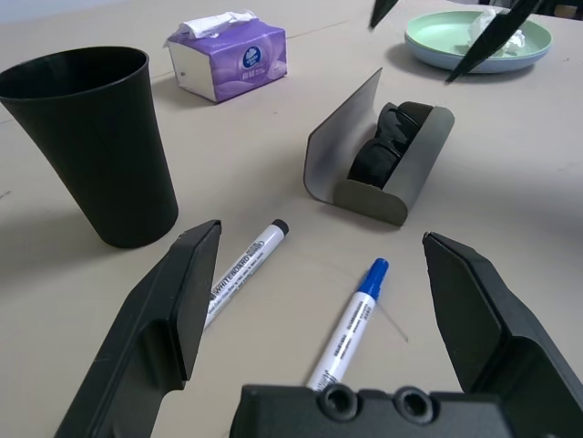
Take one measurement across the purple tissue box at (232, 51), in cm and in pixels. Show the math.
Physical span ≈ 15.3 cm
Edge pixels: (173, 72), (285, 34)
Span in the image = sqrt((285 - 173)^2 + (72 - 34)^2) = 118 px
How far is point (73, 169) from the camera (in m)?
0.21
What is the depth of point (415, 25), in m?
0.55
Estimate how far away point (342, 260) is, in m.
0.25
